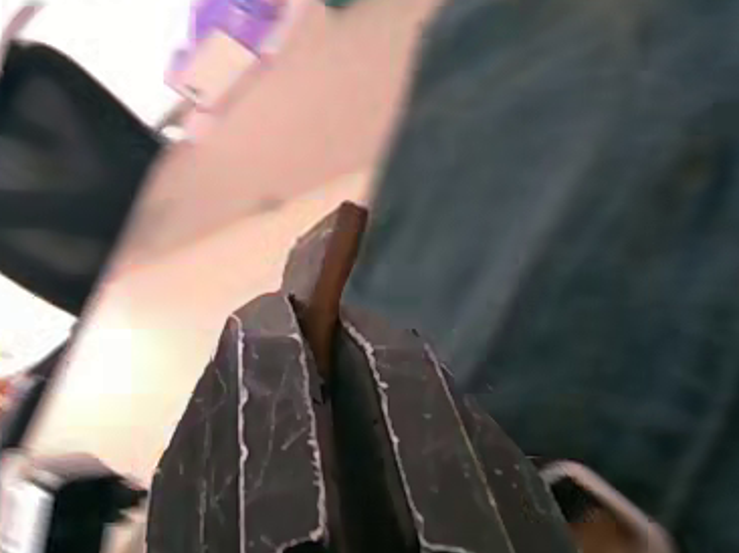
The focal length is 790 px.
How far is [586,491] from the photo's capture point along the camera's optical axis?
0.667ft

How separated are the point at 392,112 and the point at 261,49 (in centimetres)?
33.5

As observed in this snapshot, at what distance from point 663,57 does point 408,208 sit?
0.433ft

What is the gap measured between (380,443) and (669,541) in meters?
0.147

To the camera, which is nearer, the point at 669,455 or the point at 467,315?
the point at 669,455

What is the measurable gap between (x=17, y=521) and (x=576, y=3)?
1.018 ft

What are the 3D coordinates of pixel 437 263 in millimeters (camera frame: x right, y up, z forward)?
(27, 6, 340)

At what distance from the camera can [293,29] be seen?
2.387 feet

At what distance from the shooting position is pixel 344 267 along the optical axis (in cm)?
8.9

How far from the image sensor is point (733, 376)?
8.18 inches

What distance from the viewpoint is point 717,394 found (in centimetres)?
20.8

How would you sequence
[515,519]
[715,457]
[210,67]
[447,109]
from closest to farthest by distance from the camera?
[515,519], [715,457], [447,109], [210,67]

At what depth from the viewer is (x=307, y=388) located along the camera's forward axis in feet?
0.237

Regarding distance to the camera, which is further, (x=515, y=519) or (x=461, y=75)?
(x=461, y=75)

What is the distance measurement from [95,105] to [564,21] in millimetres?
816

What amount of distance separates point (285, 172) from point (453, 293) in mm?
259

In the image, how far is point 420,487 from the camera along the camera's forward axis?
0.064 m

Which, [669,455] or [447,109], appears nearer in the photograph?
[669,455]

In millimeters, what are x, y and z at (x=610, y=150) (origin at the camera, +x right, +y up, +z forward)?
(84, 45, 290)

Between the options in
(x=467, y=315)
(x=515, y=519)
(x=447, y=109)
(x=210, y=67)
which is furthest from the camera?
(x=210, y=67)

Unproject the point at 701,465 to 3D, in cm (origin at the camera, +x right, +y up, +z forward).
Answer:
(7.7, -4.4, 20.1)

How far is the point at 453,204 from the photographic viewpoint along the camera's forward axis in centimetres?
35.3

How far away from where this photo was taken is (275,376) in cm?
7.3
